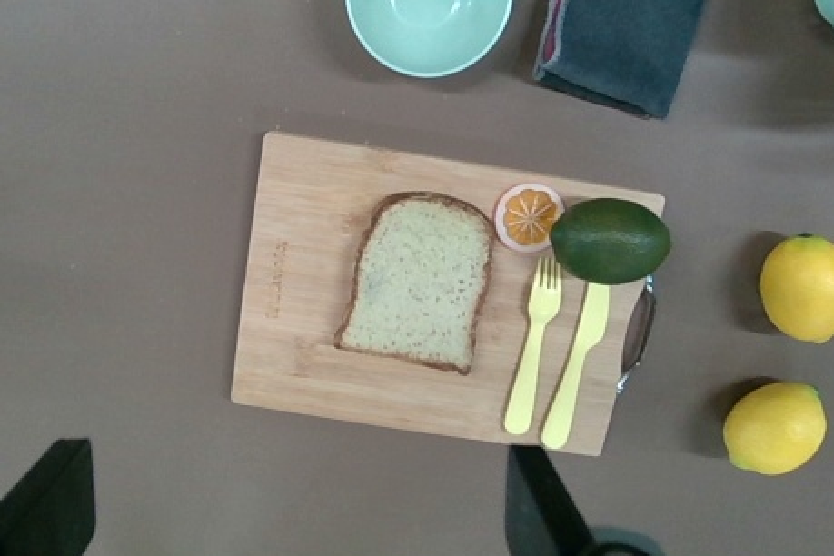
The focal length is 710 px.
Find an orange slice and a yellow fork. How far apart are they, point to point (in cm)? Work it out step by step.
Orange slice: at (527, 217), depth ≈ 56.5 cm
Yellow fork: at (536, 344), depth ≈ 58.7 cm
Difference across the image ≈ 10.8 cm
Depth difference = 58.7 - 56.5 = 2.2 cm
Total distance = √(difference across the image² + depth difference²) = √(10.8² + 2.2²) = 11.0 cm
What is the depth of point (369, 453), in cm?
62.8
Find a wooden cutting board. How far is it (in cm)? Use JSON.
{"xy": [298, 284], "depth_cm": 58.4}
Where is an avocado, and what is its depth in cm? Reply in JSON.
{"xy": [613, 240], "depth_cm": 51.2}
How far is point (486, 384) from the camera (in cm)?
59.9
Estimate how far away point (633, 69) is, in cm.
53.5
